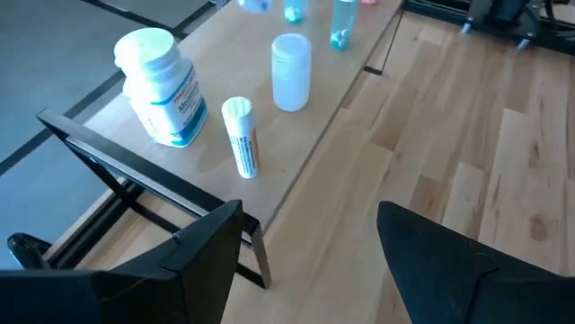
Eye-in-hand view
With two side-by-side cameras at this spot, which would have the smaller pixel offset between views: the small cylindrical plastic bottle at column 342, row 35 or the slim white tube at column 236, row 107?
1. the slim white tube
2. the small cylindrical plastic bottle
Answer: 2
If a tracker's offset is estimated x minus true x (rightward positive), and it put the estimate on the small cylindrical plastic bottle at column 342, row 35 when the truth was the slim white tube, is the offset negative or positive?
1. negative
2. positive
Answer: 2
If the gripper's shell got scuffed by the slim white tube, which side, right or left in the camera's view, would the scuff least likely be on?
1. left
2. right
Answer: 2
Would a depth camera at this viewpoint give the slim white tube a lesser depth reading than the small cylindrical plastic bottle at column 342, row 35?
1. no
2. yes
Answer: 2
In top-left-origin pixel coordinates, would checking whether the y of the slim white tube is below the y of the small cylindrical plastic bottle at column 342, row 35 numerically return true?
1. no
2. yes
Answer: 1
